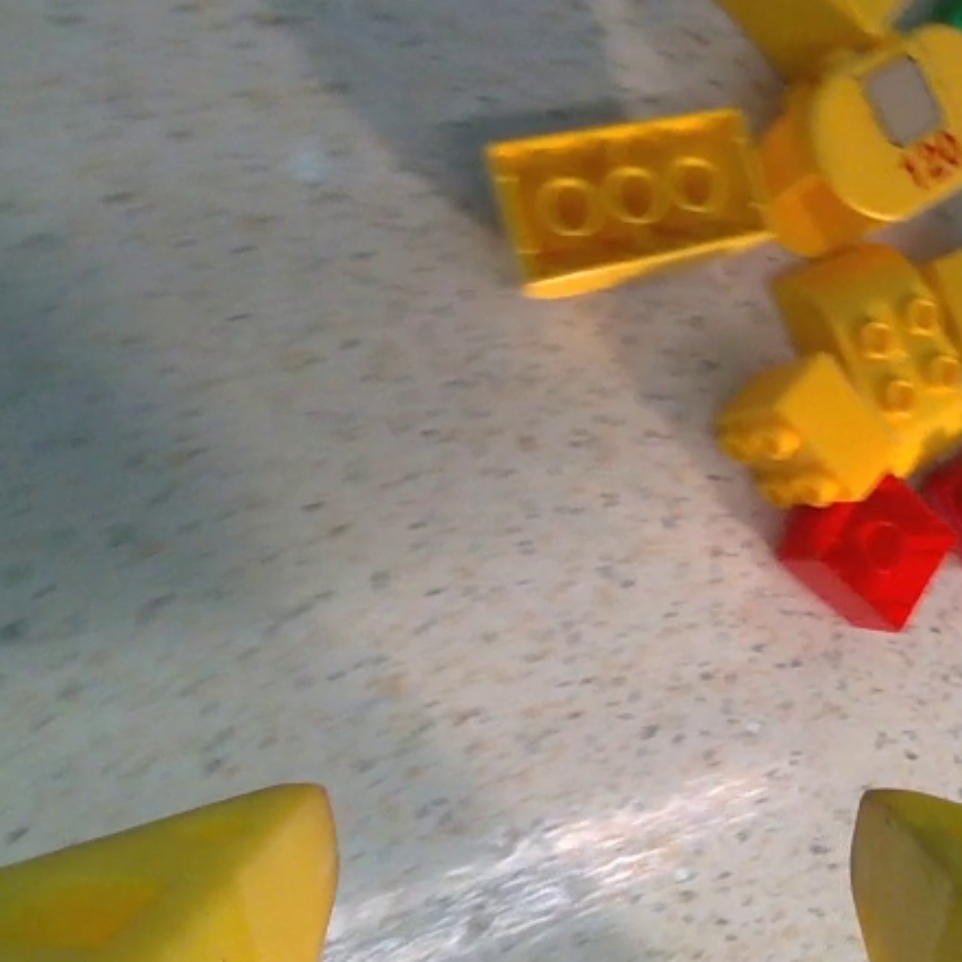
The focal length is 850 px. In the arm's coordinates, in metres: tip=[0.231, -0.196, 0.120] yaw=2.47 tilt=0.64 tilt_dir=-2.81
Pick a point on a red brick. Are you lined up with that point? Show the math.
Red brick: at (869, 557)
Where the gripper would land if lowered straight down: (419, 694)
Gap right in the image: about 0.107 m
Gap up in the image: about 0.033 m
Image right, in the arm's axes = (cos(yaw), sin(yaw)) = (cos(2.47), sin(2.47)) = (-0.783, 0.622)
Image up, in the arm's axes = (-sin(yaw), cos(yaw)) = (-0.622, -0.783)
Move = gap right * image right + gap up * image up = 0.107 * (-0.783, 0.622) + 0.033 * (-0.622, -0.783) = (-0.104, 0.041) m
Target = tip + move = (0.231, -0.196) + (-0.104, 0.041) = (0.127, -0.155) m
Distance to move = sqrt((-0.104)^2 + 0.041^2) = 0.112 m
Lined up (within 0.02 m)? 0.112 >= 0.02, so no
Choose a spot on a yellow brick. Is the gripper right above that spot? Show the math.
Yellow brick: at (821, 437)
Where the gripper would land if lowered straight down: (419, 694)
Gap right in the image: about 0.086 m
Gap up in the image: about 0.059 m
Image right, in the arm's axes = (cos(yaw), sin(yaw)) = (cos(2.47), sin(2.47)) = (-0.783, 0.622)
Image up, in the arm's axes = (-sin(yaw), cos(yaw)) = (-0.622, -0.783)
Move = gap right * image right + gap up * image up = 0.086 * (-0.783, 0.622) + 0.059 * (-0.622, -0.783) = (-0.104, 0.007) m
Target = tip + move = (0.231, -0.196) + (-0.104, 0.007) = (0.127, -0.189) m
Distance to move = sqrt((-0.104)^2 + 0.007^2) = 0.104 m
Lined up (within 0.02 m)? 0.104 >= 0.02, so no
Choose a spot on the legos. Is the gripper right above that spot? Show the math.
Legos: at (886, 328)
Where the gripper would land if lowered straight down: (419, 694)
Gap right in the image: about 0.111 m
Gap up in the image: about 0.090 m
Image right, in the arm's axes = (cos(yaw), sin(yaw)) = (cos(2.47), sin(2.47)) = (-0.783, 0.622)
Image up, in the arm's axes = (-sin(yaw), cos(yaw)) = (-0.622, -0.783)
Move = gap right * image right + gap up * image up = 0.111 * (-0.783, 0.622) + 0.090 * (-0.622, -0.783) = (-0.143, -0.001) m
Target = tip + move = (0.231, -0.196) + (-0.143, -0.001) = (0.088, -0.197) m
Distance to move = sqrt((-0.143)^2 + (-0.001)^2) = 0.143 m
Lined up (within 0.02 m)? 0.143 >= 0.02, so no
